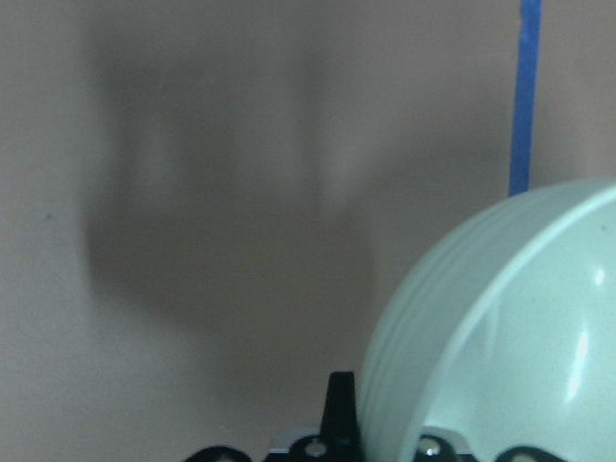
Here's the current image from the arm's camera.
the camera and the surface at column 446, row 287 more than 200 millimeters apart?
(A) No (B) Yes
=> (A)
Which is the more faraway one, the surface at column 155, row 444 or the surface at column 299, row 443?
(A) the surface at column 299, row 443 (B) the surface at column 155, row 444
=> (B)
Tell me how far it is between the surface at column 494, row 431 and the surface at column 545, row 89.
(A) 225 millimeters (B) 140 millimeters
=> (B)
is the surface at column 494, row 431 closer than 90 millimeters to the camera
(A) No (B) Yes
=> (A)
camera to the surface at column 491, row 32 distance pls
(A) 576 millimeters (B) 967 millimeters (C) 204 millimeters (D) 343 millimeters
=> (C)
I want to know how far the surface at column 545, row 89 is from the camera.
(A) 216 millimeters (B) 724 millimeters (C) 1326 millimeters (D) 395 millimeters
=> (A)
